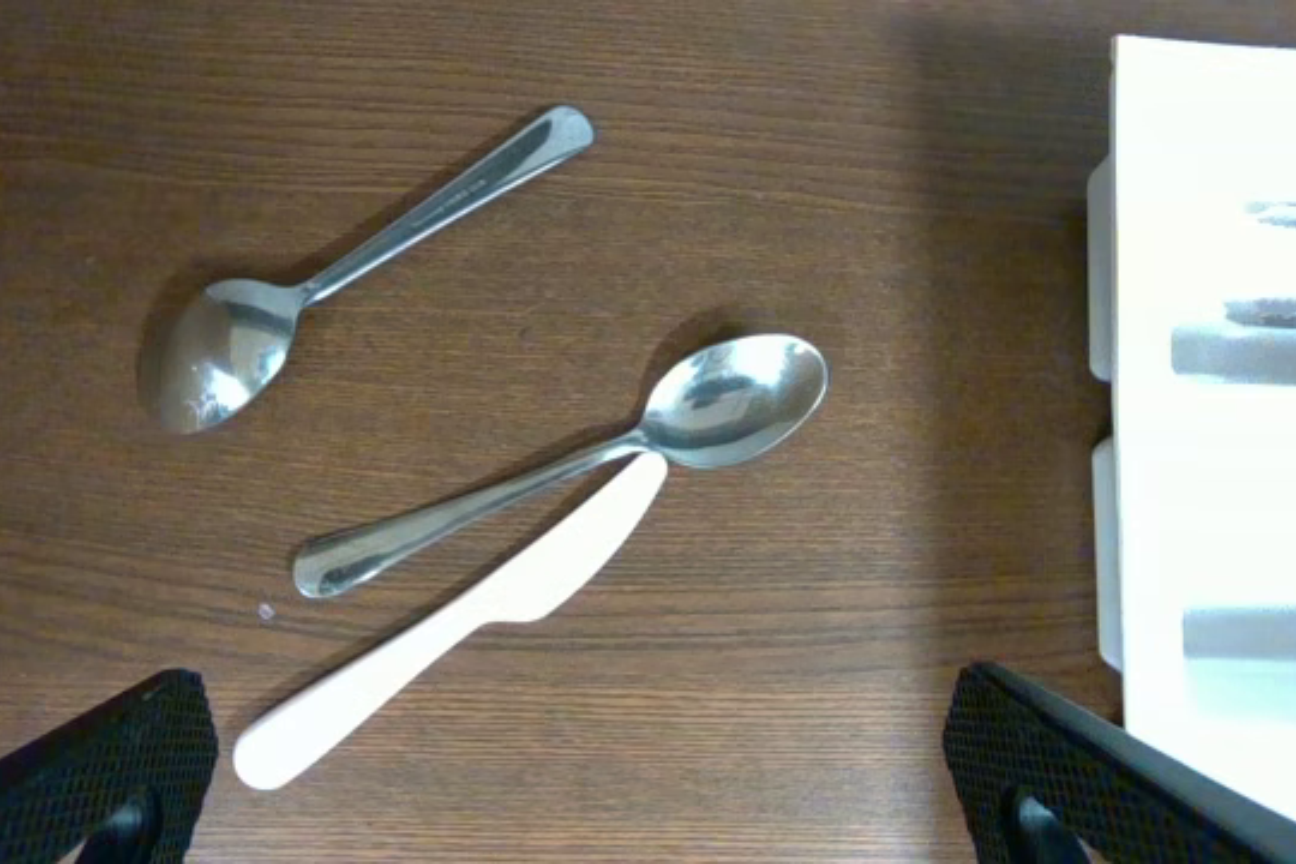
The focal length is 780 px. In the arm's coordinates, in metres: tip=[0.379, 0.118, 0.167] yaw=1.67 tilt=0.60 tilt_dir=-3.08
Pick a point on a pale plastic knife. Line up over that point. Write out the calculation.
Pale plastic knife: pixel (522, 591)
Spot straight below the gripper: (566, 602)
Offset right in the picture ≈ -0.016 m
Offset up in the picture ≈ 0.004 m
Picture right, in the arm's axes = (cos(yaw), sin(yaw)) = (cos(1.67), sin(1.67)) = (-0.099, 0.995)
Picture up, in the arm's axes = (-sin(yaw), cos(yaw)) = (-0.995, -0.099)
Move = offset right * picture right + offset up * picture up = -0.016 * (-0.099, 0.995) + 0.004 * (-0.995, -0.099) = (-0.002, -0.016) m
New position = tip + move = (0.379, 0.118) + (-0.002, -0.016) = (0.377, 0.102) m
Distance to move = sqrt((-0.002)^2 + (-0.016)^2) = 0.016 m
Lined up already (within 0.02 m)? 0.016 < 0.02, so yes
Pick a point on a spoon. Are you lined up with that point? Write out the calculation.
Spoon: pixel (735, 397)
Spot straight below the gripper: (566, 602)
Offset right in the picture ≈ 0.058 m
Offset up in the picture ≈ 0.073 m
Picture right, in the arm's axes = (cos(yaw), sin(yaw)) = (cos(1.67), sin(1.67)) = (-0.099, 0.995)
Picture up, in the arm's axes = (-sin(yaw), cos(yaw)) = (-0.995, -0.099)
Move = offset right * picture right + offset up * picture up = 0.058 * (-0.099, 0.995) + 0.073 * (-0.995, -0.099) = (-0.078, 0.050) m
New position = tip + move = (0.379, 0.118) + (-0.078, 0.050) = (0.301, 0.168) m
Distance to move = sqrt((-0.078)^2 + 0.050^2) = 0.093 m
Lined up (within 0.02 m)? 0.093 >= 0.02, so no
